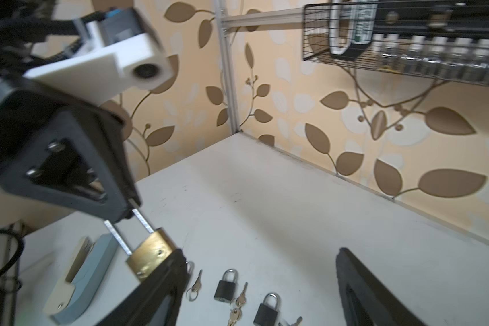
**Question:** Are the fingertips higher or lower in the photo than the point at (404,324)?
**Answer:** higher

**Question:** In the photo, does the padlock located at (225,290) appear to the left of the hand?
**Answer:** yes

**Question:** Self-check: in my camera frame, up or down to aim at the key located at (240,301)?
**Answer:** down

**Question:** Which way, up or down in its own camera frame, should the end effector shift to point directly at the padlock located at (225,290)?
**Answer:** down

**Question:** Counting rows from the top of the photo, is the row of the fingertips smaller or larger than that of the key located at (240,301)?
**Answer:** smaller

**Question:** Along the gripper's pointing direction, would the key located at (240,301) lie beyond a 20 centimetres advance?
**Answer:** no

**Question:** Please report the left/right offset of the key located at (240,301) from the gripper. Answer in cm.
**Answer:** 3.5 centimetres left

